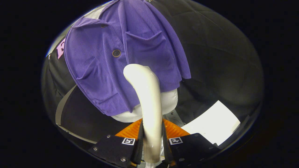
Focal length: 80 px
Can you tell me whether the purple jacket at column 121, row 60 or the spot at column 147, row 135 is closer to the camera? The spot at column 147, row 135.
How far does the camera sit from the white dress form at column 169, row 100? 27.8 cm.
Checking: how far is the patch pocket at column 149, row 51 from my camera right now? 18.0 cm.
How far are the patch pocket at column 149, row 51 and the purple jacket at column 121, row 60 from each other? 7.8 cm.
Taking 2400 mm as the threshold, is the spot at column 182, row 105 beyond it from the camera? Nope.
